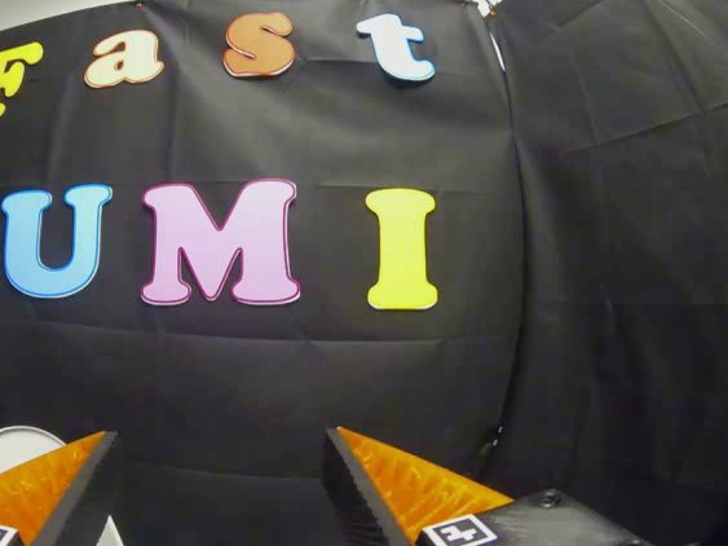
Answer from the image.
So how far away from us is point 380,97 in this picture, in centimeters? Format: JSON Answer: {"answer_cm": 98.6}
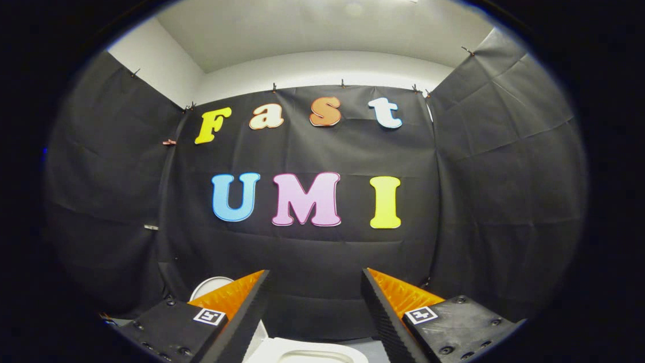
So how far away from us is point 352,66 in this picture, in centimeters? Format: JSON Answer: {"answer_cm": 168.9}
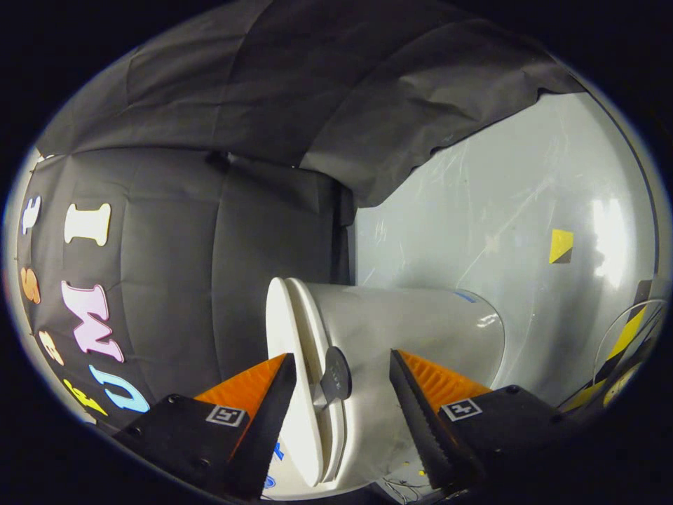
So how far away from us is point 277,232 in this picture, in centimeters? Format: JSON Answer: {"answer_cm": 75.5}
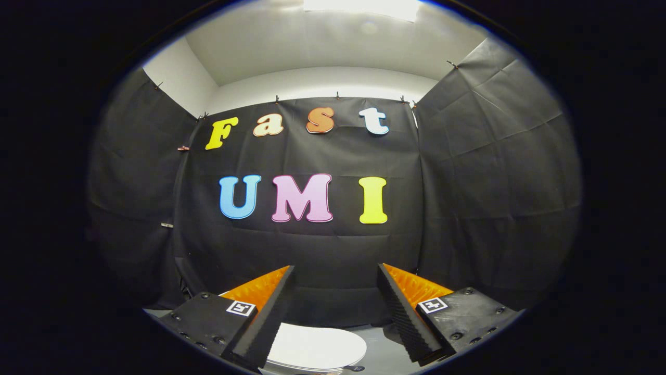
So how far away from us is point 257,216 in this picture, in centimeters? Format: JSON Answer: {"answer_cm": 92.6}
